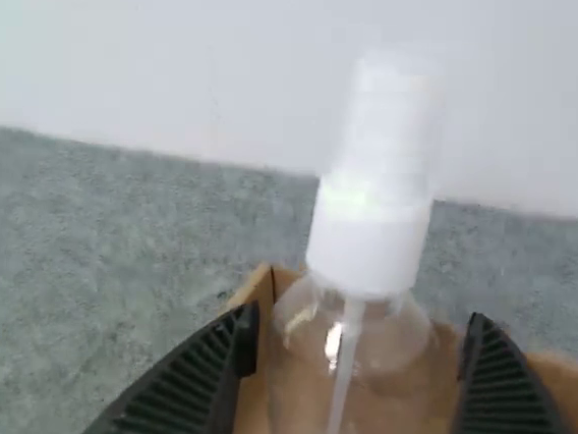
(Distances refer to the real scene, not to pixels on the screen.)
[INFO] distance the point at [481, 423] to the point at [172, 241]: 319 millimetres.
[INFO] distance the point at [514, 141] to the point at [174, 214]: 293 millimetres.
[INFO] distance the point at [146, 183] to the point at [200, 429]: 368 millimetres.
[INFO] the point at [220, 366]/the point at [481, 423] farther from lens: The point at [220, 366].
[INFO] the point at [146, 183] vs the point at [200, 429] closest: The point at [200, 429].
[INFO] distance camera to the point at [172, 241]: 374 millimetres.
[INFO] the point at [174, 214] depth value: 399 millimetres.
